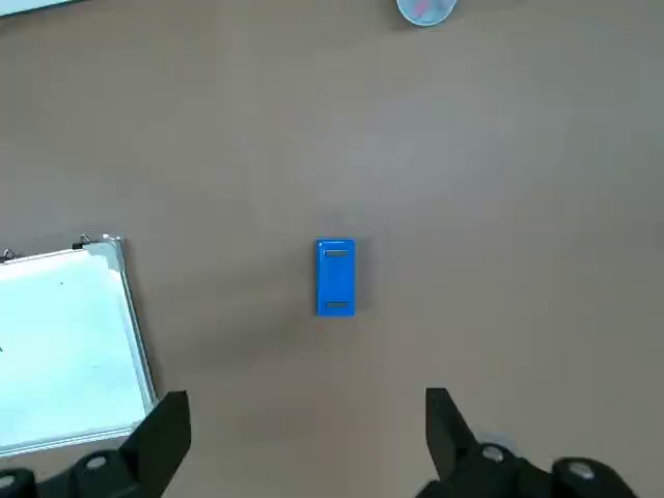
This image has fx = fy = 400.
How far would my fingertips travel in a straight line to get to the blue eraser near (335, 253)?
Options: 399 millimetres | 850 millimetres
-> 399 millimetres
